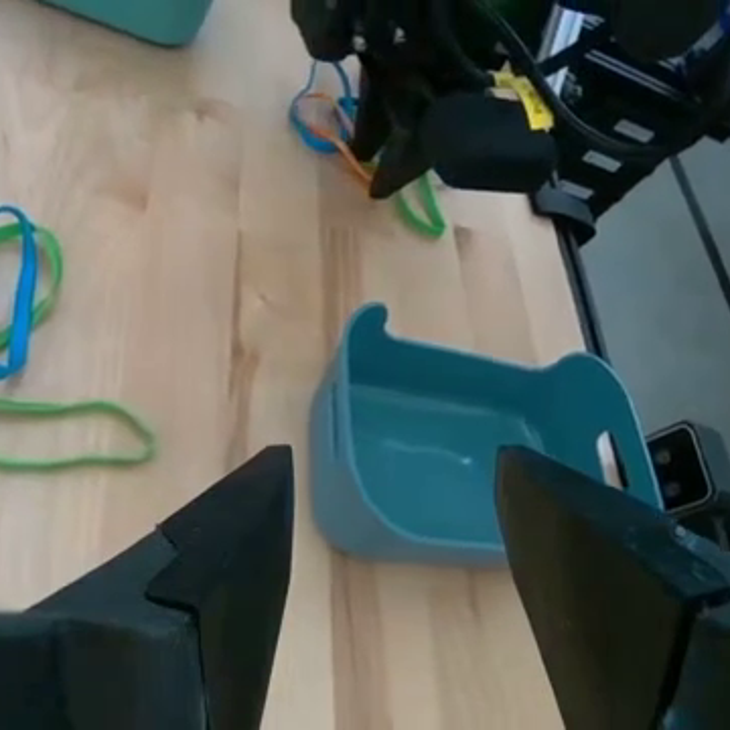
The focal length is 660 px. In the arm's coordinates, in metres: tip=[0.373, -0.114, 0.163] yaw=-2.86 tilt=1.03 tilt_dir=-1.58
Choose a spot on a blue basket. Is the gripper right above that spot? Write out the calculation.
Blue basket: pixel (422, 406)
Going straight down, the gripper lands at: (165, 669)
Offset right in the image ≈ 0.109 m
Offset up in the image ≈ 0.131 m
Image right, in the arm's axes = (cos(yaw), sin(yaw)) = (cos(-2.86), sin(-2.86)) = (-0.961, -0.278)
Image up, in the arm's axes = (-sin(yaw), cos(yaw)) = (0.278, -0.961)
Move = offset right * image right + offset up * image up = 0.109 * (-0.961, -0.278) + 0.131 * (0.278, -0.961) = (-0.068, -0.156) m
New position = tip + move = (0.373, -0.114) + (-0.068, -0.156) = (0.305, -0.270) m
Distance to move = sqrt((-0.068)^2 + (-0.156)^2) = 0.170 m
Lined up (within 0.02 m)? 0.170 >= 0.02, so no
